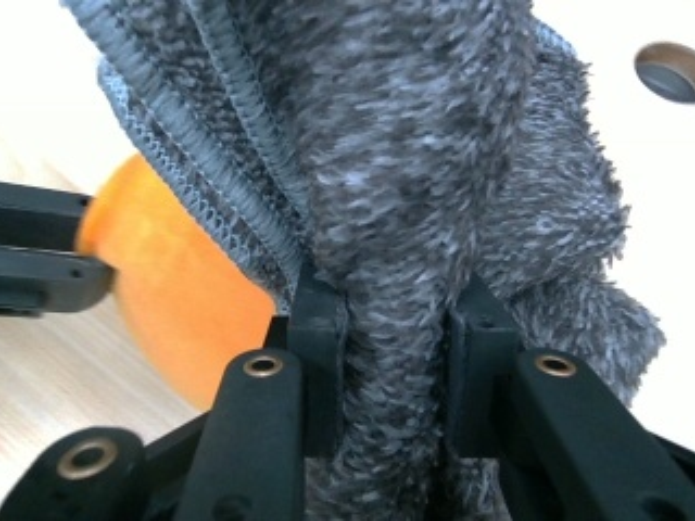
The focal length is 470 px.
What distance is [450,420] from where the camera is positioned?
78mm

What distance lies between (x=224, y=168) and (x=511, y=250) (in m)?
0.058

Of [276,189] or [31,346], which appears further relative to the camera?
[31,346]

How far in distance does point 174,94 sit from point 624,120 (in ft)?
0.905

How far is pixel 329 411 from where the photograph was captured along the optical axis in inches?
2.90

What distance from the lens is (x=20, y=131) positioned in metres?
0.252

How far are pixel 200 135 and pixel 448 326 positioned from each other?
0.052 m

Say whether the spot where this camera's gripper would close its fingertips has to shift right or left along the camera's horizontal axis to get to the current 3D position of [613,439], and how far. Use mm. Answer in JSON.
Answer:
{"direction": "right", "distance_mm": 22}

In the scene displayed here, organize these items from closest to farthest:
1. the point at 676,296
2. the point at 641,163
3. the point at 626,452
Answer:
the point at 626,452
the point at 676,296
the point at 641,163

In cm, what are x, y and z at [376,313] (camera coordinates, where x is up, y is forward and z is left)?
(-0.9, 7.7, -0.5)

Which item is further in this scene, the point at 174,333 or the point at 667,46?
the point at 667,46

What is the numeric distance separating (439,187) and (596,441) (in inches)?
1.56

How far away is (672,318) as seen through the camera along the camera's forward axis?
0.726ft

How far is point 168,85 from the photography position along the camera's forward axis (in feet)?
0.239

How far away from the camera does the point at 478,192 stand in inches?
3.03

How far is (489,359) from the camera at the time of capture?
0.239 ft

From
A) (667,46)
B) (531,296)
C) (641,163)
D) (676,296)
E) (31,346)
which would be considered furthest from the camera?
(667,46)

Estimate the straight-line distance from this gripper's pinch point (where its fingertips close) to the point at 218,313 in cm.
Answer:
4.0

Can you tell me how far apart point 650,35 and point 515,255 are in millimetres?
295

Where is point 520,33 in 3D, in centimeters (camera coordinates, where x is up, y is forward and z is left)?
(3.5, 7.2, -2.6)

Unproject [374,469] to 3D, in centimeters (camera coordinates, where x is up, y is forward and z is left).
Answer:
(-3.6, 8.2, -0.5)

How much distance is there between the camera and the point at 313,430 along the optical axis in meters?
0.075

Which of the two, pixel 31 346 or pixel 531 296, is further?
pixel 31 346

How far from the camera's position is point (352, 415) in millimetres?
81

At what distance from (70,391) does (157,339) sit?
3.60 inches

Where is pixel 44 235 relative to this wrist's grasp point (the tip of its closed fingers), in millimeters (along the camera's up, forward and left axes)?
(14, 30, 100)

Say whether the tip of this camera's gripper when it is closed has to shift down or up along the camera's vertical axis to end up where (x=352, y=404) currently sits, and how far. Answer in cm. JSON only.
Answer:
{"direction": "down", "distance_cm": 1.8}
